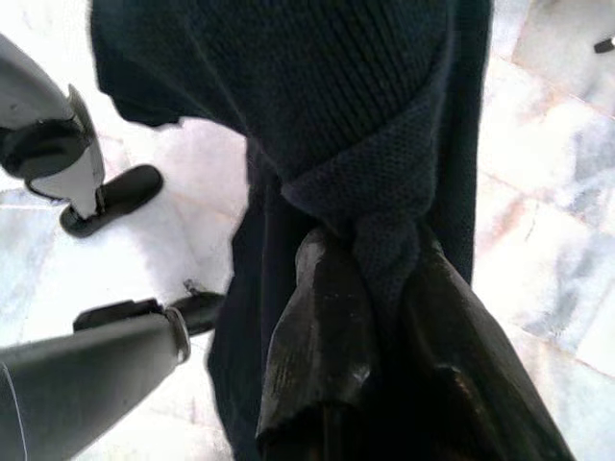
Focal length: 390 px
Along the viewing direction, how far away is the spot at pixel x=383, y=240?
The camera is 64 mm from the spot at pixel x=383, y=240.
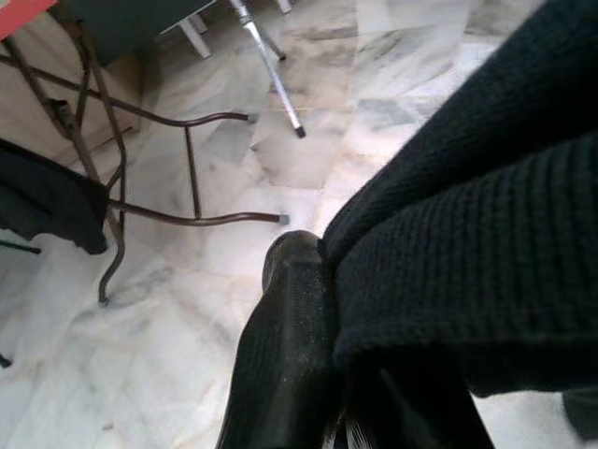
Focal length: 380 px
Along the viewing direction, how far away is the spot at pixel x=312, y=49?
The camera is 1259 mm from the spot at pixel x=312, y=49.
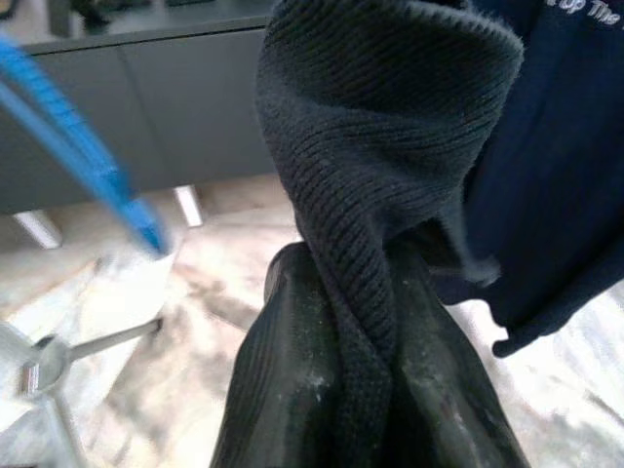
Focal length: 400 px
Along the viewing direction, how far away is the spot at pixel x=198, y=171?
The camera is 850 mm from the spot at pixel x=198, y=171.
